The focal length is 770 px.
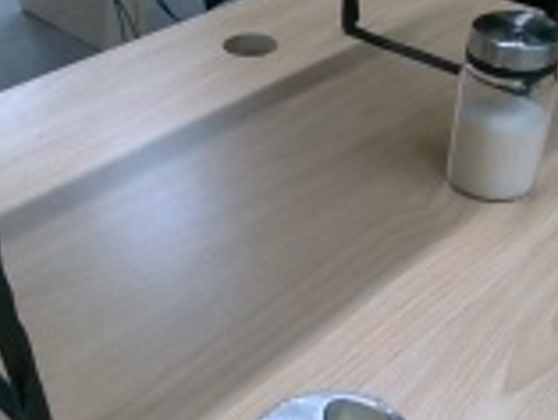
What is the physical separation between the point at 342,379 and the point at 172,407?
0.083 m

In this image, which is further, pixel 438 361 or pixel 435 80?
pixel 435 80

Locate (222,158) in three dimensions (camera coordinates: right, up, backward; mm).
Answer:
(-39, 34, -537)

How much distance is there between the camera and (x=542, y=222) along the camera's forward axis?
474 mm

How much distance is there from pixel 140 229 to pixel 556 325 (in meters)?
0.244

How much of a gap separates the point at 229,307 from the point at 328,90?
0.259 meters

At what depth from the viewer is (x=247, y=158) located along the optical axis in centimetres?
53.7

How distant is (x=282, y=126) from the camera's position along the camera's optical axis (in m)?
0.573

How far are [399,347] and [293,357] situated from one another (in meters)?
0.055

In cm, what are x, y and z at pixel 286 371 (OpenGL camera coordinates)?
(0.4, -8.0, -37.4)

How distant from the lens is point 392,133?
562 millimetres

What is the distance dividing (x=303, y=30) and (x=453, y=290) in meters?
0.365

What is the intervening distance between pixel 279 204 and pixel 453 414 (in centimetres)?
18.8

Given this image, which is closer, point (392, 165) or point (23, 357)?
point (23, 357)

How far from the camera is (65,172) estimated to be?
0.525 meters

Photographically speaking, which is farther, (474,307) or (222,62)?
(222,62)

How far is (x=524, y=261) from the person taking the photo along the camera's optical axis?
442 mm

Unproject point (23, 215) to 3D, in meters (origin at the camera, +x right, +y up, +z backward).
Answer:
(-0.160, -0.004, -0.484)

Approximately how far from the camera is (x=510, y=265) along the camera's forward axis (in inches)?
17.34

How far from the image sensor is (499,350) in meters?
0.384

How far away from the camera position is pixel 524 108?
1.505ft

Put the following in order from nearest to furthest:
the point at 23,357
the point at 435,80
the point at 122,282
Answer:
the point at 23,357
the point at 122,282
the point at 435,80

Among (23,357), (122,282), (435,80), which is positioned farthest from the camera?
(435,80)
